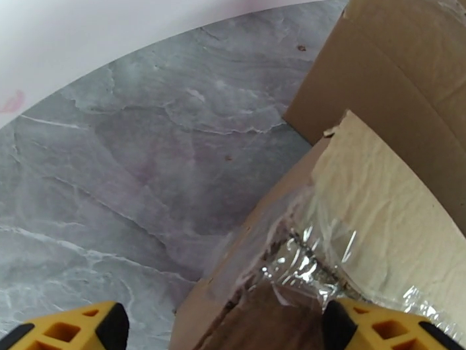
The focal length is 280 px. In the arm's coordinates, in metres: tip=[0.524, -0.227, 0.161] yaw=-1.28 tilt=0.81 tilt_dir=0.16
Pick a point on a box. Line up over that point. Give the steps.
Box: pixel (367, 63)
Going straight down, the gripper lands at: (234, 316)
Gap right in the image ≈ 0.095 m
Gap up in the image ≈ 0.142 m
Image right, in the arm's axes = (cos(yaw), sin(yaw)) = (cos(-1.28), sin(-1.28)) = (0.287, -0.958)
Image up, in the arm's axes = (-sin(yaw), cos(yaw)) = (0.958, 0.287)
Move = gap right * image right + gap up * image up = 0.095 * (0.287, -0.958) + 0.142 * (0.958, 0.287) = (0.163, -0.050) m
Target = tip + move = (0.524, -0.227) + (0.163, -0.050) = (0.687, -0.277) m
Distance to move = sqrt(0.163^2 + (-0.050)^2) = 0.170 m
Lined up to begin with (within 0.02 m)? 0.170 >= 0.02, so no
